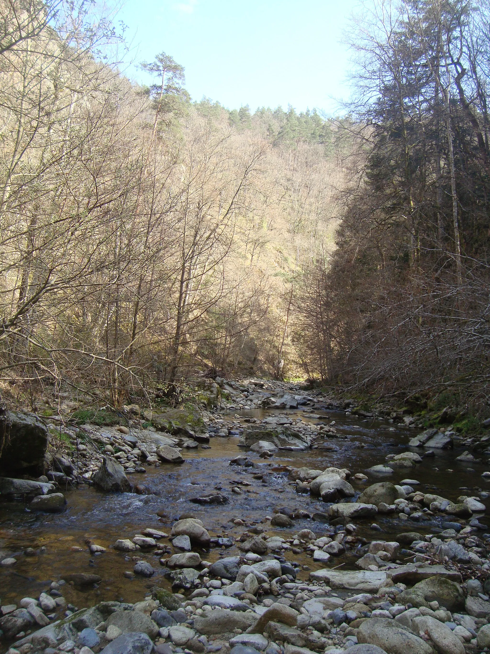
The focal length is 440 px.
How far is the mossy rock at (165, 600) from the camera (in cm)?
304.9
